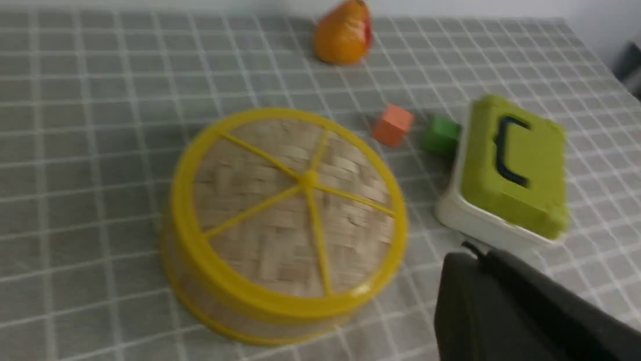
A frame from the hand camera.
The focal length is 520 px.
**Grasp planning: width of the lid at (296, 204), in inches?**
About 8.1 inches.

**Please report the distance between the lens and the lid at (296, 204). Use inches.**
About 17.2 inches.

